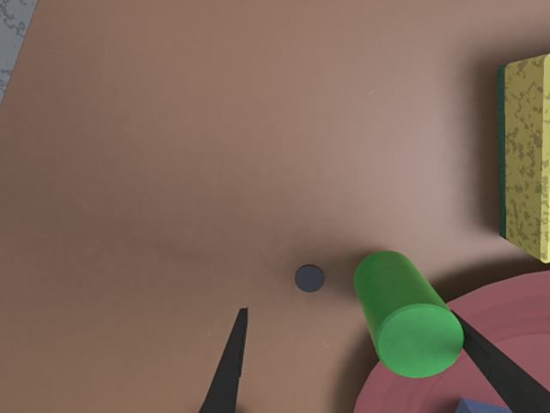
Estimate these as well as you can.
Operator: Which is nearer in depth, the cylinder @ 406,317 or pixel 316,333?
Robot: That would be the cylinder @ 406,317.
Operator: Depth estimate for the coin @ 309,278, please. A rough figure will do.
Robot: 213 millimetres.
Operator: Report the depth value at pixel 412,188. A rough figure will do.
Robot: Maybe 196 millimetres.
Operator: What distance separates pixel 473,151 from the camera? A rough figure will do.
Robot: Roughly 188 millimetres.
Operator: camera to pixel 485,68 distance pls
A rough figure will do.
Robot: About 177 millimetres from the camera.
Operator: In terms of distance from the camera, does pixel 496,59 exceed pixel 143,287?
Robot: no
